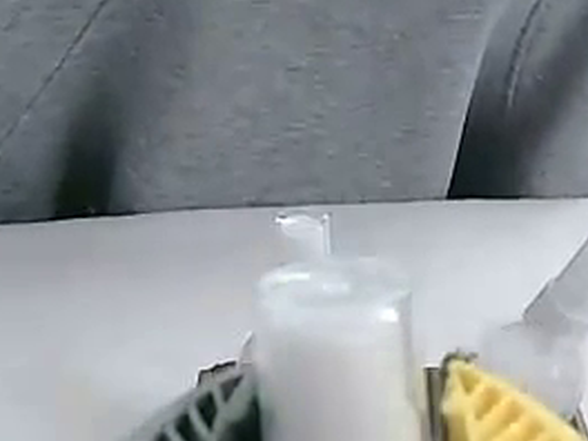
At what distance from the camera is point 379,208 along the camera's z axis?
53.8 cm

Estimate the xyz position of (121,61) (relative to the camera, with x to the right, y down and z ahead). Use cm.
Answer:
(-7.8, -7.2, 46.2)

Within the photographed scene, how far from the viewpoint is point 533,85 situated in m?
0.545

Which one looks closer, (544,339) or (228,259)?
(544,339)

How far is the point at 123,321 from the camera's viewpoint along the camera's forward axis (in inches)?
18.54

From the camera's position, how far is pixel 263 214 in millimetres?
522

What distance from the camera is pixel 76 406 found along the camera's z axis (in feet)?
1.431

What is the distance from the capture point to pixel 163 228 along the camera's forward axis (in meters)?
0.511

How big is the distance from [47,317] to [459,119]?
0.224m

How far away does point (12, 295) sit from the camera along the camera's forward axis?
1.561ft

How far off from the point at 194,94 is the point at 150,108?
23 millimetres

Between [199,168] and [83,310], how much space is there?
0.288 feet

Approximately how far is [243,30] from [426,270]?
0.155 meters

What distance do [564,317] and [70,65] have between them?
0.828 feet

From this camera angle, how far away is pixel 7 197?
51.3 cm

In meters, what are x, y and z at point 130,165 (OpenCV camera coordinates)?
(-0.080, -0.027, 0.502)

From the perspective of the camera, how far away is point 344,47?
0.470 metres

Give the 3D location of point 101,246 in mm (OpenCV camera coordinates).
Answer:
(-93, 12, 501)
